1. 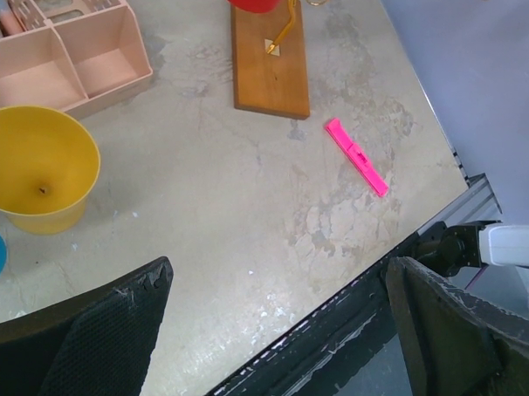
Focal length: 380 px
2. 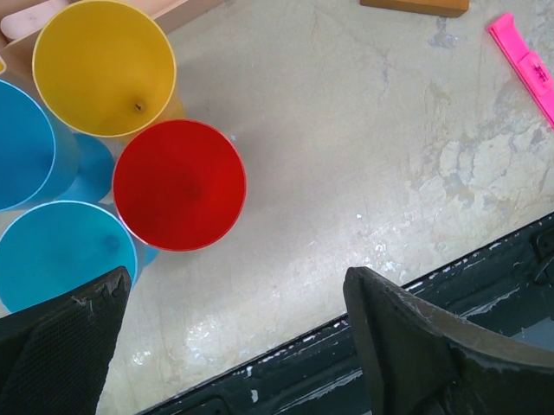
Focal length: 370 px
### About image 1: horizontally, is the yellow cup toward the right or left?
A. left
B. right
A

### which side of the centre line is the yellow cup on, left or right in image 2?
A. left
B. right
A

